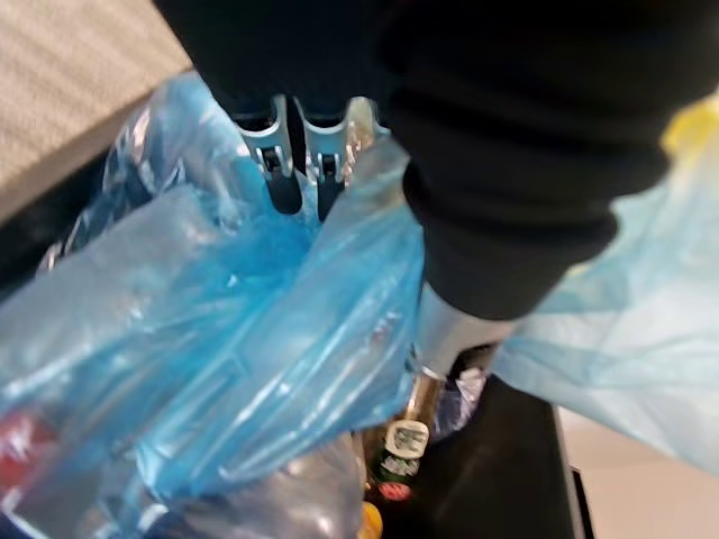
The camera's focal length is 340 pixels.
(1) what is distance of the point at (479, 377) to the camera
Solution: 5.1 inches, roughly.
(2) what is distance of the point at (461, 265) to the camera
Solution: 2.8 inches, roughly.
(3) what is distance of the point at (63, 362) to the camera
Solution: 5.1 inches, roughly.
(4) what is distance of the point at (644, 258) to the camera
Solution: 5.8 inches, roughly.
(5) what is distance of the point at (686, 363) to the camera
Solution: 5.5 inches, roughly.
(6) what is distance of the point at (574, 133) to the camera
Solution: 1.8 inches, roughly.
